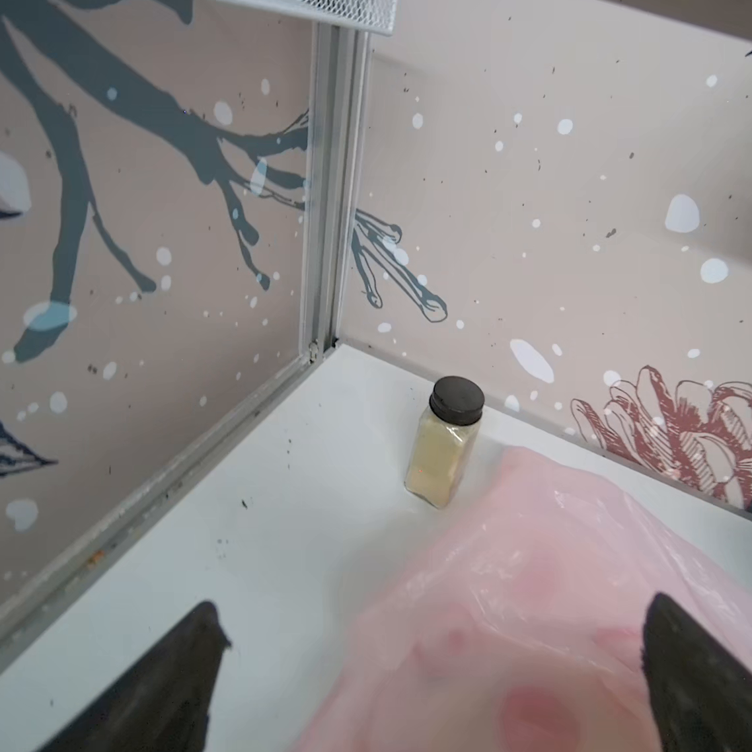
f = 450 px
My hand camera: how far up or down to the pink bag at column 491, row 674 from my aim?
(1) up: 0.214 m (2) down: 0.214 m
(2)

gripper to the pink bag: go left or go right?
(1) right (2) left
(1)

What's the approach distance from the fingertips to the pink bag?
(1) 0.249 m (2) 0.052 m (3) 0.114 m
(3)

